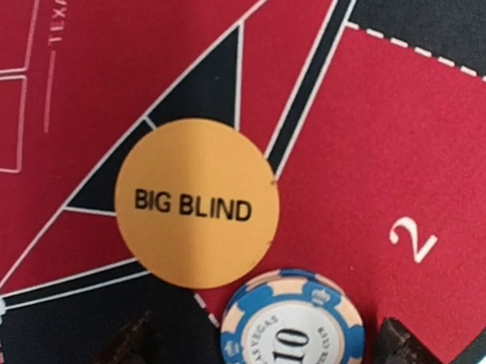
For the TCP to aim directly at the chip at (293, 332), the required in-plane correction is 0.8 cm right and 0.3 cm up.
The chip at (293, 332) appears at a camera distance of 9.2 cm.
